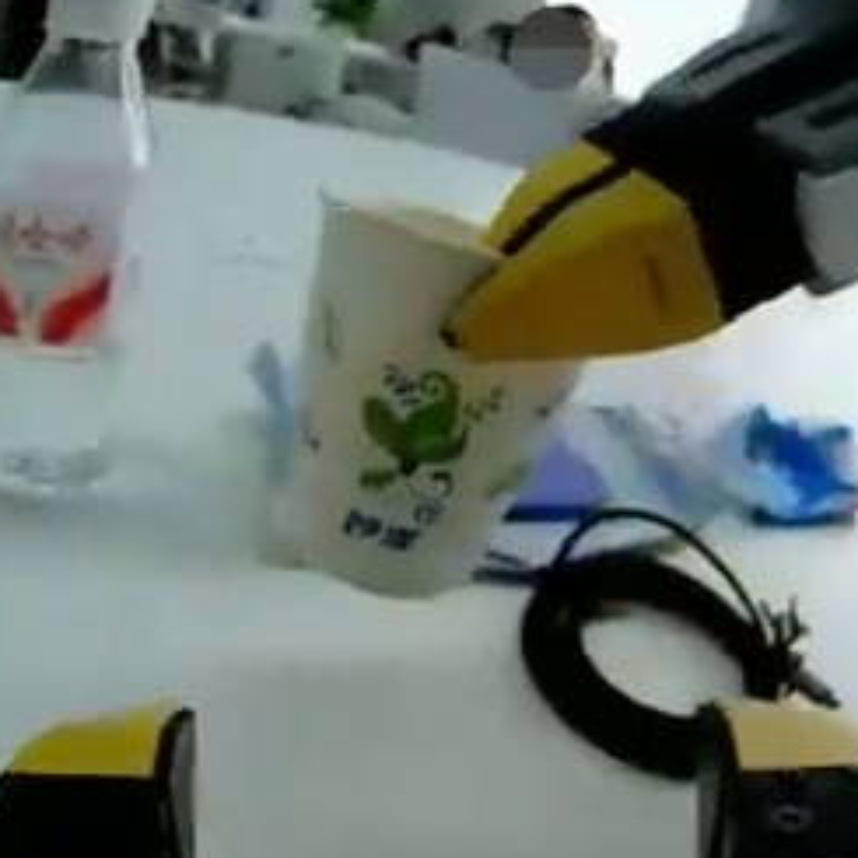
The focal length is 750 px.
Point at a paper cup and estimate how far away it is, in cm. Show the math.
Location: (407, 464)
Opposite edges: (297, 383), (546, 428)
Apparent size = √((546 - 297)² + (428 - 383)²) = 253 px
True size ≈ 5.3 cm
Distance from the camera = focal length × true size / apparent size = 750 × 5.3 / 253 = 15.7 cm
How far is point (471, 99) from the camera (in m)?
1.667
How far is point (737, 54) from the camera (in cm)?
14.0
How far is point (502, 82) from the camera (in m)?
1.705
